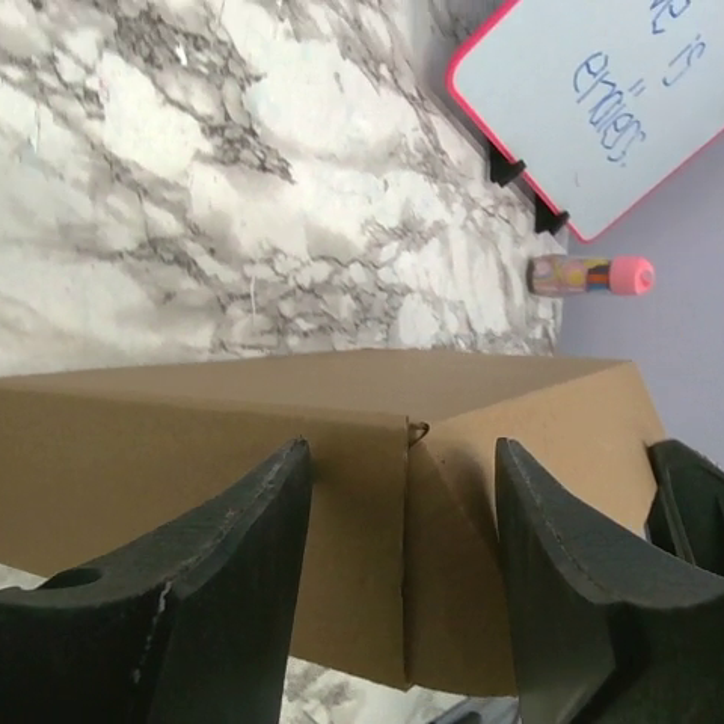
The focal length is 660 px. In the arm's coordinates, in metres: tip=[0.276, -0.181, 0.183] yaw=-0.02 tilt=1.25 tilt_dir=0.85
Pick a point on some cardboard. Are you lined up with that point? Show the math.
Cardboard: at (91, 451)
Spot straight below the gripper: (401, 452)
Offset right in the picture ≈ -0.009 m
Offset up in the picture ≈ -0.007 m
Picture right, in the arm's axes = (cos(yaw), sin(yaw)) = (cos(-0.02), sin(-0.02)) = (1.000, -0.020)
Picture up, in the arm's axes = (-sin(yaw), cos(yaw)) = (0.020, 1.000)
Move = offset right × picture right + offset up × picture up = -0.009 × (1.000, -0.020) + (-0.007) × (0.020, 1.000) = (-0.009, -0.007) m
New position = tip + move = (0.276, -0.181) + (-0.009, -0.007) = (0.267, -0.188) m
Length of the move = √((-0.009)² + (-0.007)²) = 0.011 m
Lined up (within 0.02 m)? 0.011 < 0.02, so yes
